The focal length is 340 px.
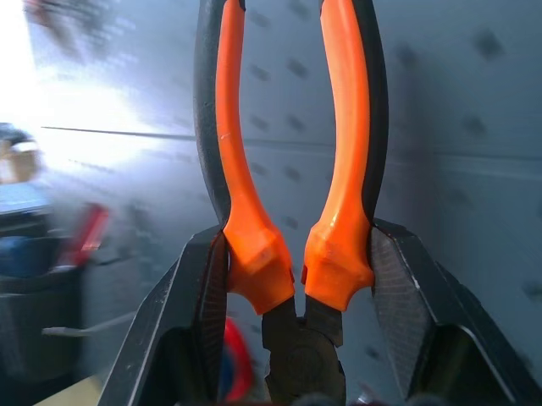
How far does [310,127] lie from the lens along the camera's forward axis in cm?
17.1

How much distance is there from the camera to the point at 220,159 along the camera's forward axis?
0.281ft

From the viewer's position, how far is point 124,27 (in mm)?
291

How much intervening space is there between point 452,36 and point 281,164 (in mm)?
99

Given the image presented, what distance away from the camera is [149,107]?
0.288 meters

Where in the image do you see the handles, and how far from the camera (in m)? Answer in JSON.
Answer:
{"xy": [343, 169], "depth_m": 0.086}

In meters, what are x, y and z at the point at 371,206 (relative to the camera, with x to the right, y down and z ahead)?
(0.027, 0.001, 0.087)

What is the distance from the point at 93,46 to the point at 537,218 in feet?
1.310

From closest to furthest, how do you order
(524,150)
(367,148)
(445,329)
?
(445,329) < (367,148) < (524,150)

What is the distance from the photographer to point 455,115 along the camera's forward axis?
125mm

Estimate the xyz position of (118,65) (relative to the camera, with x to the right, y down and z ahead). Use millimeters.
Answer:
(-140, -130, 314)

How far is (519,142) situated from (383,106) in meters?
0.064

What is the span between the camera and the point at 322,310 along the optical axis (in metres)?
0.087

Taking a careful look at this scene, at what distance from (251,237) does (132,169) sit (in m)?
0.283

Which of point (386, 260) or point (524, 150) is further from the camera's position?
point (524, 150)

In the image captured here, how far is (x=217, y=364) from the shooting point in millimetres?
74

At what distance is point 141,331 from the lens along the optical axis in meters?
0.063
